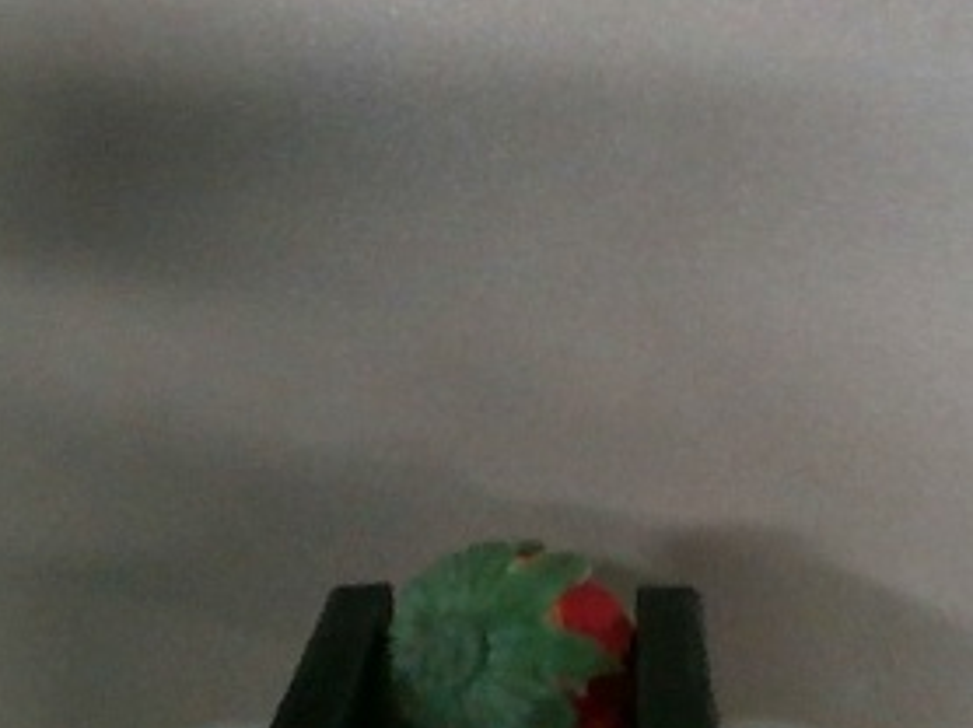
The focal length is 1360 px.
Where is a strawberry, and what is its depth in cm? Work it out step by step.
Location: (512, 649)
Edges: (394, 710), (632, 703)
Span in the image = sqrt((632 - 394)^2 + (710 - 703)^2) = 238 px
Physical span ≈ 2.4 cm
Distance = focal length * physical span / span in the image = 1360 * 2.4 / 238 = 13.7 cm
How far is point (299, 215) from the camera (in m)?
0.193
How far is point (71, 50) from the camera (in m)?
0.201
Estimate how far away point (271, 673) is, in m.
0.196
